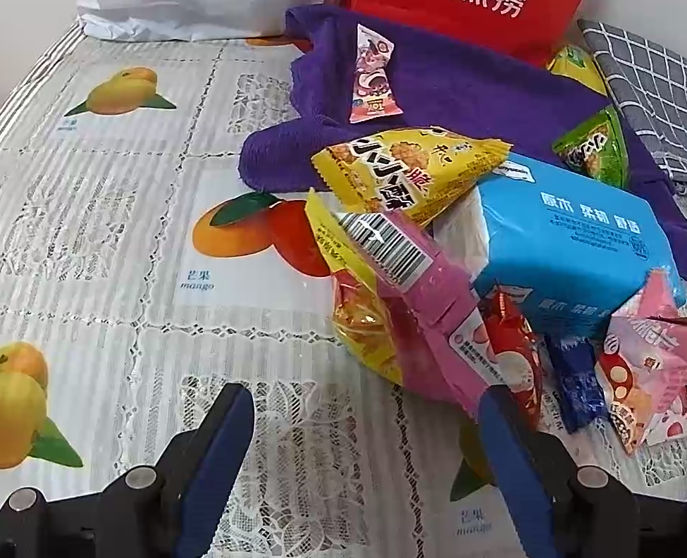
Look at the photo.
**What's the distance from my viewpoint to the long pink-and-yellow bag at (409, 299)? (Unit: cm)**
14.7 cm from the camera.

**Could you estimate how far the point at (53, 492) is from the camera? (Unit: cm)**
The point at (53, 492) sits about 13.5 cm away.

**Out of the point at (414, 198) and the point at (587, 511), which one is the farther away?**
The farther one is the point at (414, 198).

